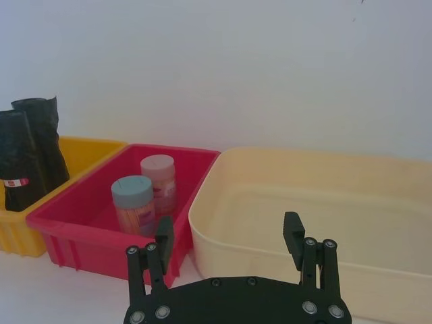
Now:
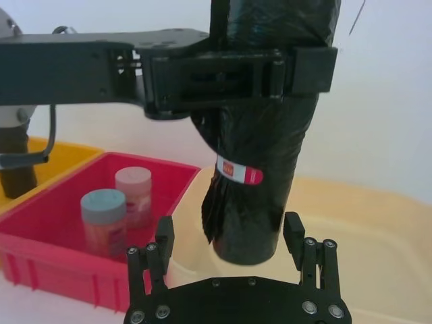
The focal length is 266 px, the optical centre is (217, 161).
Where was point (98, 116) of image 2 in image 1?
[120, 110]
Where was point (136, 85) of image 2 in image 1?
moved
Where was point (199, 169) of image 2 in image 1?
[219, 152]
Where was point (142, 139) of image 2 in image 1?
[162, 129]
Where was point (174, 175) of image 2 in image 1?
[196, 161]
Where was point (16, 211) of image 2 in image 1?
[55, 200]
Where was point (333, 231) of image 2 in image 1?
[359, 206]
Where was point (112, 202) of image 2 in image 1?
[139, 186]
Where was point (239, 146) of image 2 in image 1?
moved
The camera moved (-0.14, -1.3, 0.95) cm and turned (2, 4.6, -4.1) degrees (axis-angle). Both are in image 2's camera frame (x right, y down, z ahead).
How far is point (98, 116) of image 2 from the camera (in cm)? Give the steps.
Same point in image 1: (120, 110)
Lens distortion: small
Without the rotation = (120, 110) rotated by (-2, -4.6, 4.1) degrees = (100, 110)
Shift in y = 110 − 116 = -6 px, too small to triangulate
Depth by eye ≈ 54.4 cm
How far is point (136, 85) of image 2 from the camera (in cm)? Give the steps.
Same point in image 1: it moved, so can't triangulate
Depth by eye ≈ 11.6 cm
